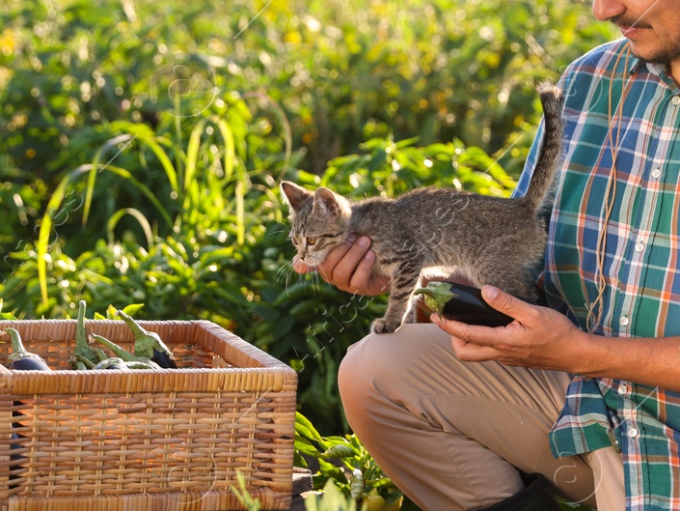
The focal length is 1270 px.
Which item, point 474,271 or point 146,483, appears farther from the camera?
point 474,271

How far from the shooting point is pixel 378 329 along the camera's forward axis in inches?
132

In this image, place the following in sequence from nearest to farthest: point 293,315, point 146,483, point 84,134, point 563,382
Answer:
point 146,483 → point 563,382 → point 293,315 → point 84,134

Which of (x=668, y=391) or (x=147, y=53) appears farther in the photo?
(x=147, y=53)

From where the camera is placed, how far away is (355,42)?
620cm

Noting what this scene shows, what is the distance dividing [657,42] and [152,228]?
9.74 feet

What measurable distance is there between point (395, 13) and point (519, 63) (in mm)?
1145

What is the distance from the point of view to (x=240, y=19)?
695 centimetres

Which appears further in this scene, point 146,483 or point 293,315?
point 293,315

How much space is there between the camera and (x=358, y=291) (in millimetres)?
3302

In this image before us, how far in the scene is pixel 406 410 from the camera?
3181mm

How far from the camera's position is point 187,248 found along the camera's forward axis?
4523 mm

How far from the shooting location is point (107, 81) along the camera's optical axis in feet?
18.8

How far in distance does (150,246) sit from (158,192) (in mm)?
394

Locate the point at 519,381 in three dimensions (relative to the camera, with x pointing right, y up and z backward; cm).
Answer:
(46, -32, -324)

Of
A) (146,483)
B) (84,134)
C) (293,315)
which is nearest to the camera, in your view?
(146,483)

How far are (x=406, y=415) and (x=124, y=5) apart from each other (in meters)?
4.13

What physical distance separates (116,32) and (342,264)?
318cm

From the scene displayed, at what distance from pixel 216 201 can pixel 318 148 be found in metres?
1.30

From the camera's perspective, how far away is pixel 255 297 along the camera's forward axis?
4.22 metres

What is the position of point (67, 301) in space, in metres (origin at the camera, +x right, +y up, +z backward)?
(-0.89, -0.15, -4.19)

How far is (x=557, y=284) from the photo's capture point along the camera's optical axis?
324cm

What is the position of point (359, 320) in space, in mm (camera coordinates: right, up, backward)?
(62, -205, -4032)
